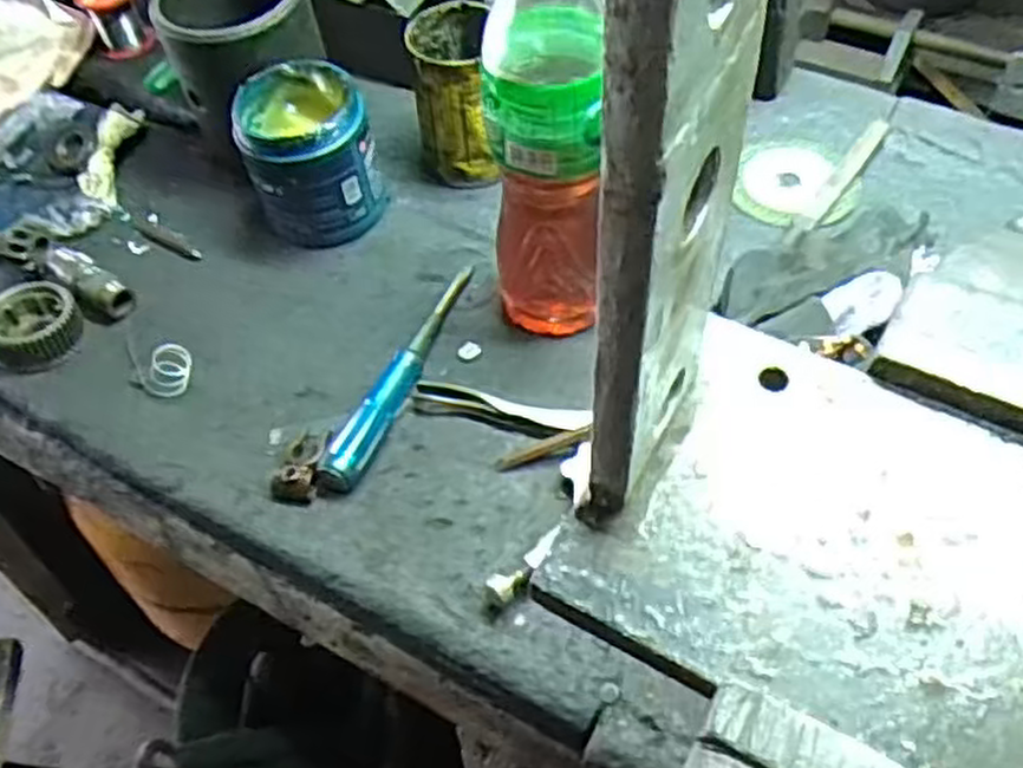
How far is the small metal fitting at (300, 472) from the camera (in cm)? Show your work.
Edge pixels: (308, 431), (288, 503)
Physical size across the line of sight: about 4.6 cm
Size in pixels = sqrt((308 - 288)^2 + (503 - 431)^2) = 75 px
Focal length: about 940 px
Depth = focal length * physical size / size in pixels = 940 * 4.6 / 75 = 57.7 cm
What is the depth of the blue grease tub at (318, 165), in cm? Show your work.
Edge pixels: (284, 61), (331, 247)
Physical size across the line of sight: about 14.2 cm
Size in pixels = sqrt((331 - 284)^2 + (247 - 61)^2) = 192 px
Depth = focal length * physical size / size in pixels = 940 * 14.2 / 192 = 69.5 cm
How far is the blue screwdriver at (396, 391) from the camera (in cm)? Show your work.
Edge pixels: (467, 267), (326, 493)
Physical size across the line of sight: about 17.6 cm
Size in pixels = sqrt((467 - 326)^2 + (493 - 267)^2) = 266 px
Depth = focal length * physical size / size in pixels = 940 * 17.6 / 266 = 62.2 cm
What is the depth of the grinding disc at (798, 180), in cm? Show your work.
Edge pixels: (735, 185), (861, 185)
Physical size across the line of sight: about 9.6 cm
Size in pixels = 861 - 735 = 126 px
Depth = focal length * physical size / size in pixels = 940 * 9.6 / 126 = 71.6 cm
